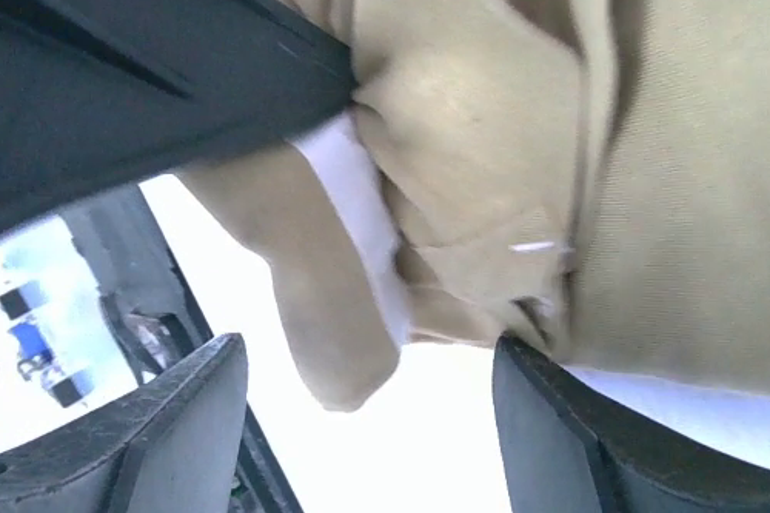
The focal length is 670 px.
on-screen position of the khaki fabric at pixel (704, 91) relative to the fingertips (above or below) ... Above.
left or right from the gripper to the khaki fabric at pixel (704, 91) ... Right.
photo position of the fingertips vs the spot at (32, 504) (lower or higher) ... Higher.
